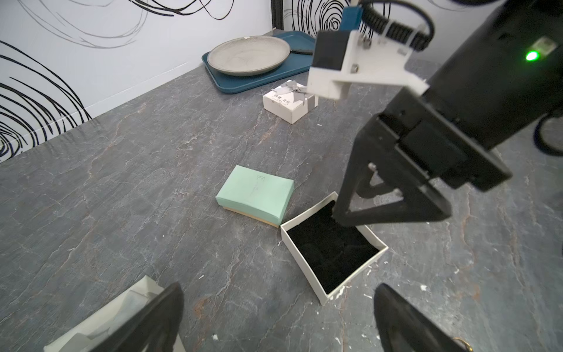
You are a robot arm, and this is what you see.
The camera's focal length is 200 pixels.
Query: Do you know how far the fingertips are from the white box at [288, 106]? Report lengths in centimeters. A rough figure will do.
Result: 30 cm
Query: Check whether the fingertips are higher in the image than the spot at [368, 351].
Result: yes
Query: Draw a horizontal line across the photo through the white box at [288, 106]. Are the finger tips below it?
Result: yes
